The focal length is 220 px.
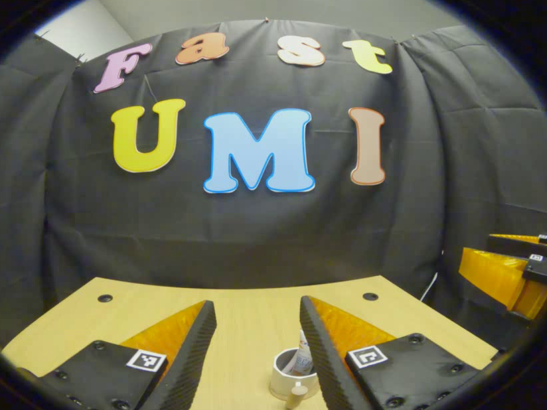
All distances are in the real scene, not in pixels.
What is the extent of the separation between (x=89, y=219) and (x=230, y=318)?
657mm

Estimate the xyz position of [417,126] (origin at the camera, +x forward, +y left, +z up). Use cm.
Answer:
(59.5, -53.1, 32.9)

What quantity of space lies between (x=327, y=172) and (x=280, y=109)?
0.27 meters

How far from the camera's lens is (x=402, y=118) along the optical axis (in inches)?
24.42

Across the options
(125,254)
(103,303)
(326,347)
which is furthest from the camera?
(125,254)

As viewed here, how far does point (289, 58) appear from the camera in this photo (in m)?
0.55

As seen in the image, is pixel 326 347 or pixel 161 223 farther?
pixel 161 223

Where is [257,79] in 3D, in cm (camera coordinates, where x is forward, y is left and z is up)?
(57.2, 4.2, 46.1)

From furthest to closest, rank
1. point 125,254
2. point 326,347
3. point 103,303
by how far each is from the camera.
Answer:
point 125,254, point 103,303, point 326,347

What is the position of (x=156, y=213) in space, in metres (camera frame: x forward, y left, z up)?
(0.620, 0.380, -0.028)

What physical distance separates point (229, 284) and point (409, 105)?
3.269ft

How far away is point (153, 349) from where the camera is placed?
0.06m

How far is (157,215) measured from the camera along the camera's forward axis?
2.038 ft

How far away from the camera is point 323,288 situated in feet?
2.22

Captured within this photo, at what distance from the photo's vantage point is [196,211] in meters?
0.64

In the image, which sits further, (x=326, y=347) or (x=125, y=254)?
(x=125, y=254)

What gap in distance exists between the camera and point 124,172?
1.922 ft

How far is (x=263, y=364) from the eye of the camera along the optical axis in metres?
0.34

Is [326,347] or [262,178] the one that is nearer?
[326,347]

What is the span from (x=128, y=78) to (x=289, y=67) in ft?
1.95

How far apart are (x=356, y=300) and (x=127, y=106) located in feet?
3.51

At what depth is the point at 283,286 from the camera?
0.69 meters

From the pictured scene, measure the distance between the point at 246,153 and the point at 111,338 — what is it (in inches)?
28.57
